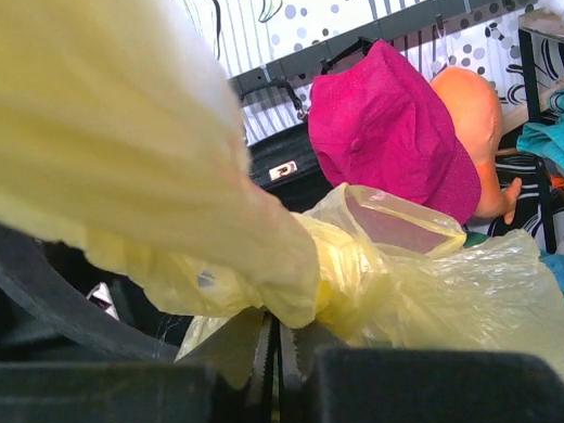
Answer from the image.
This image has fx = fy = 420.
### Straight-line distance, the spot at pixel column 356, row 54 to the spot at pixel column 283, row 13?
A: 3 inches
B: 5 inches
B

### Which is closest to the camera between the spot at pixel column 208, row 344 and the spot at pixel column 283, row 13?
A: the spot at pixel column 283, row 13
B: the spot at pixel column 208, row 344
B

### What distance separates the spot at pixel column 545, row 128 from the camera?
A: 19 inches
B: 9 inches
C: 38 inches
A

### Please tell me the depth of the spot at pixel column 356, row 54 as seen from the camera.
A: 12 inches
B: 22 inches
C: 40 inches
B

### Depth estimate for the spot at pixel column 297, row 25, please.
A: 24 inches
B: 44 inches
A

